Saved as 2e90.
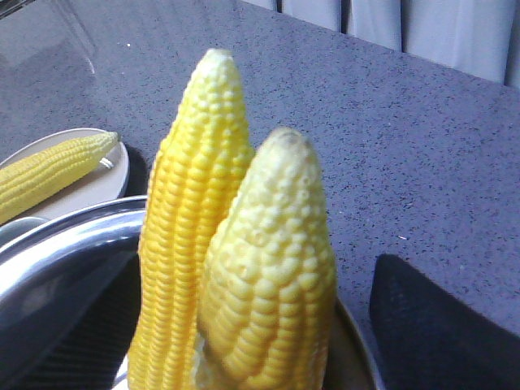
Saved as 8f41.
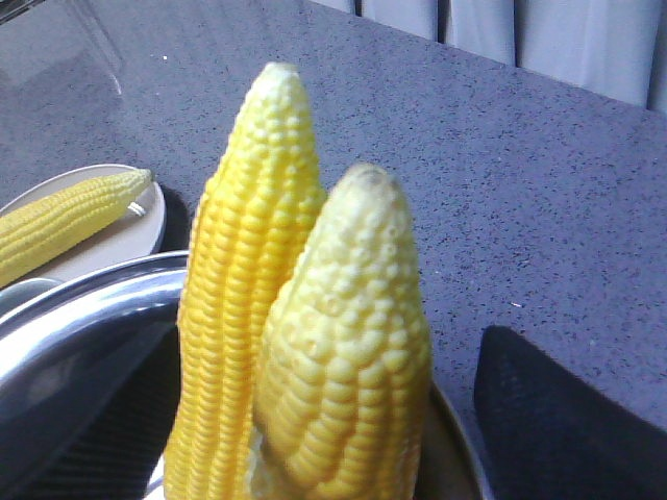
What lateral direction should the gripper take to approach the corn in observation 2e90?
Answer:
Left.
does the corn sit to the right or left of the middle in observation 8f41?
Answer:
Left.
